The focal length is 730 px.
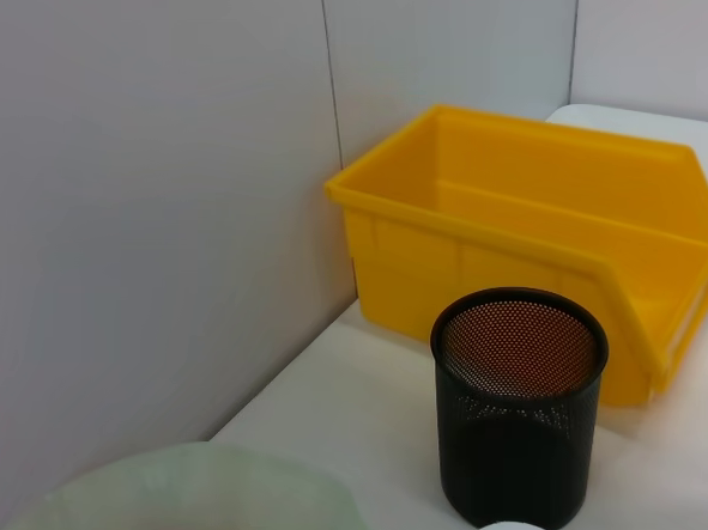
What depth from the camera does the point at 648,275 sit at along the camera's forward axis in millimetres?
496

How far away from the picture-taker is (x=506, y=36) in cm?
66.0

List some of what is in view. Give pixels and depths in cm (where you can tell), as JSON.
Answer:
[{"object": "grey panelled wall", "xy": [147, 219], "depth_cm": 37.4}, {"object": "yellow trash can", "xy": [531, 237]}, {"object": "pen holder", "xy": [519, 404], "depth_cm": 32.1}]

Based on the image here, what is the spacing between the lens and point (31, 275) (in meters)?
0.328

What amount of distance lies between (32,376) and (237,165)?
0.157m

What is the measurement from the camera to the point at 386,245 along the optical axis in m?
0.463

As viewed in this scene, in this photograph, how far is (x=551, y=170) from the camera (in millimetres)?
507

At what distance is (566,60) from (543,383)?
0.497 metres

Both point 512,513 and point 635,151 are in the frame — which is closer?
point 512,513

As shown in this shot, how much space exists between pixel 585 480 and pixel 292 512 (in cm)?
15.0

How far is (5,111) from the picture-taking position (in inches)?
11.73

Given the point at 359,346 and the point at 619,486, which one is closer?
the point at 619,486

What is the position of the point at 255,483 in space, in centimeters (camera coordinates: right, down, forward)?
(-4.9, 11.0, 36.4)

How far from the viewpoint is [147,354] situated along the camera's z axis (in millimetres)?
400

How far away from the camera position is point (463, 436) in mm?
351

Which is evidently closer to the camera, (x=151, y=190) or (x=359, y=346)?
(x=151, y=190)

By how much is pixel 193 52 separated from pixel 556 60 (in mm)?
509

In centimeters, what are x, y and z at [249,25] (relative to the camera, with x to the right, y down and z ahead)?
(-5.6, -12.9, 39.6)
